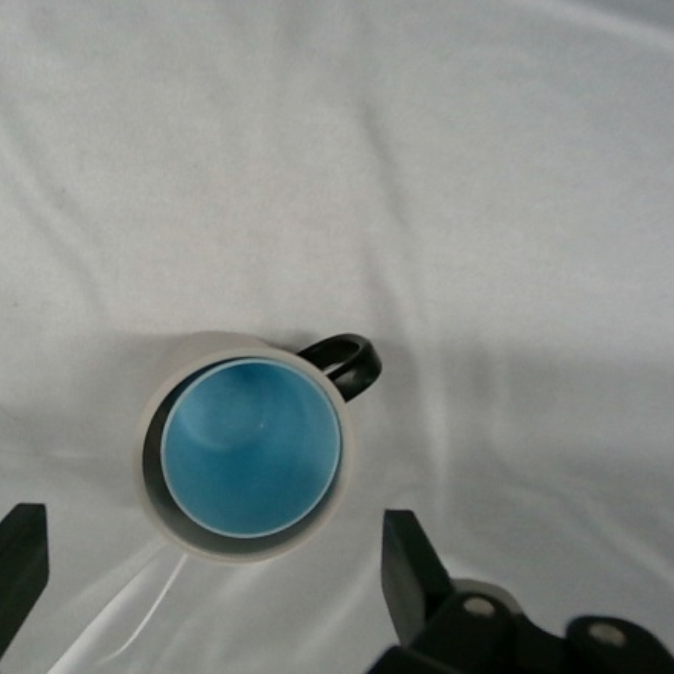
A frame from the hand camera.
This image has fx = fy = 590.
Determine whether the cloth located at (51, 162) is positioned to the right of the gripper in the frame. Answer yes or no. No
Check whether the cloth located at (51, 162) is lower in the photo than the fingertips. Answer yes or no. No
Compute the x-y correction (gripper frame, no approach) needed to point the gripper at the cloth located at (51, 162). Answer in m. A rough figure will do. Left 0.09 m and up 0.13 m
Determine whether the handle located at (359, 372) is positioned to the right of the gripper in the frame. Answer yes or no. Yes
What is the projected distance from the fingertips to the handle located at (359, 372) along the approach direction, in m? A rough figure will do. 0.10 m
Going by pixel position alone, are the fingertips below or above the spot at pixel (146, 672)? Above
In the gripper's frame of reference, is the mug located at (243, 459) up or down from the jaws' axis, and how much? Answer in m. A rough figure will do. Down 0.03 m
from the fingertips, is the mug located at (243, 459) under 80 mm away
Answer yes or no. No
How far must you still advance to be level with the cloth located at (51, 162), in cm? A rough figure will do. 15 cm
